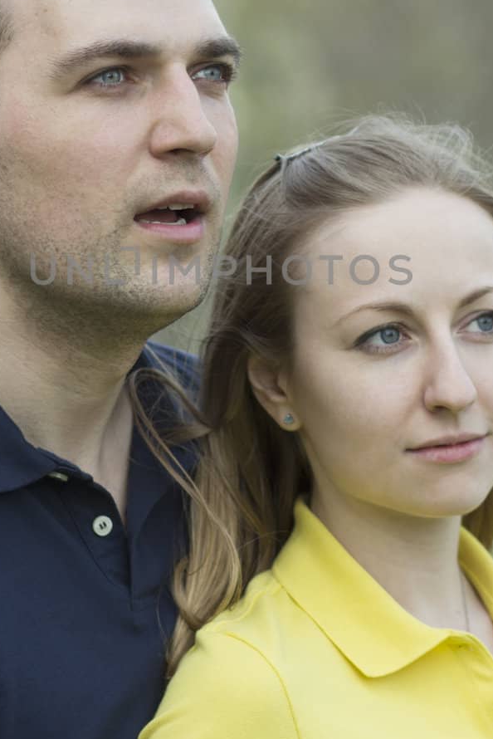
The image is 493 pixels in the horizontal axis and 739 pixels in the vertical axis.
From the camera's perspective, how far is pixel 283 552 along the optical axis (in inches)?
102

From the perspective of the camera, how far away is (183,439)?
2.77 meters

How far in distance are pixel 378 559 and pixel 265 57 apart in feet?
69.5

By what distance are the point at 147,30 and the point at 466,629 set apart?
1145 millimetres

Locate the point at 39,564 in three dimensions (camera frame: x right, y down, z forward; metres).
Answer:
(-0.32, 0.30, 2.38)

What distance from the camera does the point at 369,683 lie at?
7.67ft

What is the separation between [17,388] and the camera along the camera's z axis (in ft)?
8.48

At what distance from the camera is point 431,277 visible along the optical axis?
7.80 feet

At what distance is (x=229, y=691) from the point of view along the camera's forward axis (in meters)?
2.21

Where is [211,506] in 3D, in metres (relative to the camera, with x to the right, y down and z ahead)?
(-0.06, 0.24, 2.64)

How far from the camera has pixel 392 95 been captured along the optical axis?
24656mm

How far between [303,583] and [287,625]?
0.10m

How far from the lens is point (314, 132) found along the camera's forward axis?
9.76ft

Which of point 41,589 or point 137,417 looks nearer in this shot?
point 41,589

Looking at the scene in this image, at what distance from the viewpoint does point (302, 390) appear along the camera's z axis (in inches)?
99.0

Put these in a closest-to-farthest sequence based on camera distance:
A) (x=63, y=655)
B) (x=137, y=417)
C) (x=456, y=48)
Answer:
(x=63, y=655), (x=137, y=417), (x=456, y=48)

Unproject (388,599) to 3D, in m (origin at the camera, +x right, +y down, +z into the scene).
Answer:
(0.23, 0.36, 2.42)

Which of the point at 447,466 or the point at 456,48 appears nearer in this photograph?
the point at 447,466

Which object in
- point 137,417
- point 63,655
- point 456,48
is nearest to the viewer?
point 63,655

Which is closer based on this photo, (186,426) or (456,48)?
(186,426)

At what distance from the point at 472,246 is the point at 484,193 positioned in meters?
0.15

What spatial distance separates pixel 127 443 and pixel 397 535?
0.55 metres

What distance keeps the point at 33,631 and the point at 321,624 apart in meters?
0.45
